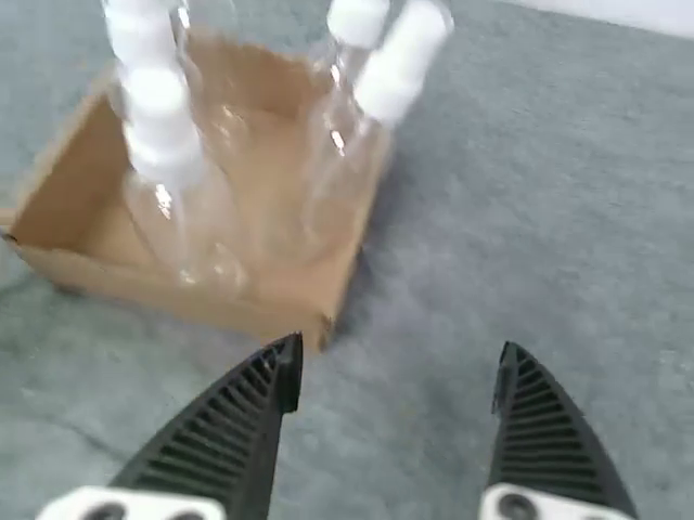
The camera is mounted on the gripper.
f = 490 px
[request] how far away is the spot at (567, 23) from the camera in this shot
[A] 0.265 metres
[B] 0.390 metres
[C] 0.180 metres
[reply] B
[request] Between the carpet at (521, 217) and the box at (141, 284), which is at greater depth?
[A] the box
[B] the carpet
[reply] B
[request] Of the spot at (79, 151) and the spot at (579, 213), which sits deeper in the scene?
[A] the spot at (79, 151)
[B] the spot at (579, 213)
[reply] B
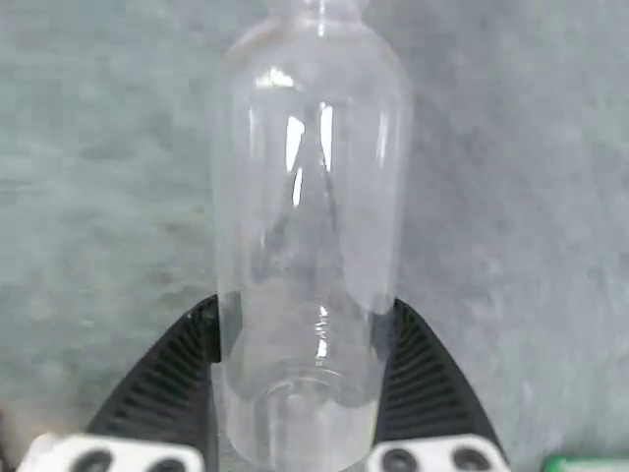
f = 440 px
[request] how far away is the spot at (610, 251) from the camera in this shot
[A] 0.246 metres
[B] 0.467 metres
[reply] A
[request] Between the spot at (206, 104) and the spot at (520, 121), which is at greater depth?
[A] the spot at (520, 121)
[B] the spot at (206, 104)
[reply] A
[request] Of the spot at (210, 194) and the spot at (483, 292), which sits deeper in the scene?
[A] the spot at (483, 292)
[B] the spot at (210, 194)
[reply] A
